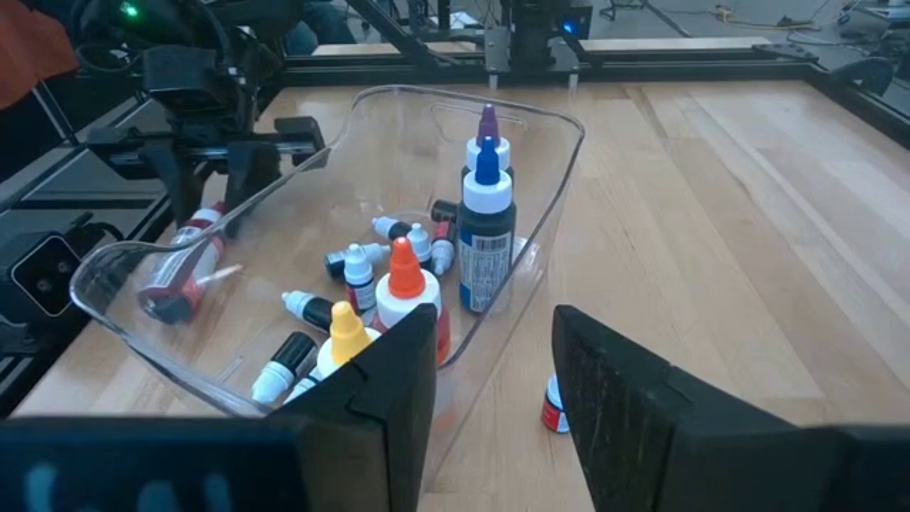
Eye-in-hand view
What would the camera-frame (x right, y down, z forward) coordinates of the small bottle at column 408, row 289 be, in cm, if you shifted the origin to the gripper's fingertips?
(-2.9, -0.5, 7.9)

